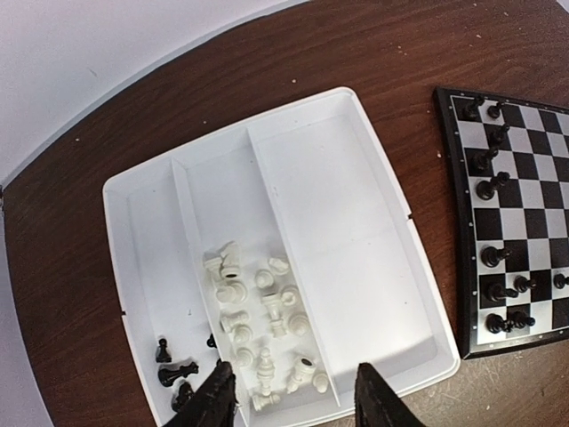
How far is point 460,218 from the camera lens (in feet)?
0.814

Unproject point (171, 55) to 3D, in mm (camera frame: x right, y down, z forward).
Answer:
(-171, -235, 354)

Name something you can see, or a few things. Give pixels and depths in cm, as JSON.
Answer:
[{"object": "white tray", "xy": [338, 222], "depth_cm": 27.2}, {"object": "white chessmen", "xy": [275, 312], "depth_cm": 25.0}]

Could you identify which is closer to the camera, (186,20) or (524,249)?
(524,249)

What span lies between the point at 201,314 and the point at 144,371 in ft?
0.257

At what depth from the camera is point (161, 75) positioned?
0.344 meters

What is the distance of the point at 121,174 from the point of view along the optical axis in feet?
0.877

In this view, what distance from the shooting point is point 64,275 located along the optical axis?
29.6 centimetres

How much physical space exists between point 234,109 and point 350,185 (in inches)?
6.11

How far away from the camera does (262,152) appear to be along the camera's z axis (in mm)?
295

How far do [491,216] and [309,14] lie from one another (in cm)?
33.8

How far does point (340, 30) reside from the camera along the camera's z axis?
1.079ft

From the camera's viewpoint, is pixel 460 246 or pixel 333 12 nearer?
pixel 460 246

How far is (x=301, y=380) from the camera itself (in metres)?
0.239

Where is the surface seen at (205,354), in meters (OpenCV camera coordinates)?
(-0.082, 0.125, 0.257)

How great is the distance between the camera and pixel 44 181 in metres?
0.332

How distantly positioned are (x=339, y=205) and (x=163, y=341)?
216 mm

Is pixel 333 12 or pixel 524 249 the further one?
pixel 333 12
